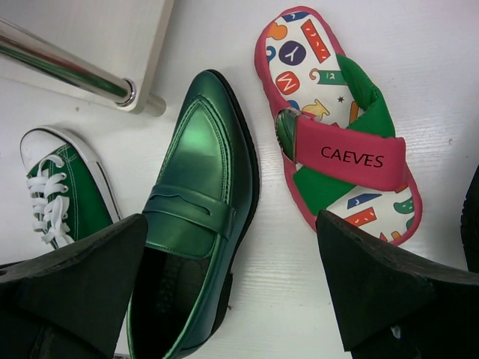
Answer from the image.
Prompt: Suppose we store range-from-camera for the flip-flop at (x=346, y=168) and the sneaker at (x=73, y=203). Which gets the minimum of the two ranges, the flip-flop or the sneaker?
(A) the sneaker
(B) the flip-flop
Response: B

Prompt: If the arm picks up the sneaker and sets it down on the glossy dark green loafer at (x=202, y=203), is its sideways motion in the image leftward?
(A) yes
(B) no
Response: B

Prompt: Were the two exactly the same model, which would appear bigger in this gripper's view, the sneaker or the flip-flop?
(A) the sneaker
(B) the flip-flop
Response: B

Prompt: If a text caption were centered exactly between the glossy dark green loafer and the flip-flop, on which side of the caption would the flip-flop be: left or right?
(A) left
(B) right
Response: B

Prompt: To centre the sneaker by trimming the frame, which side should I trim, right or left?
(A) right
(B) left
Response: A

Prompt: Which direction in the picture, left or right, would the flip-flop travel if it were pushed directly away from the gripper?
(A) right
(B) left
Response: A

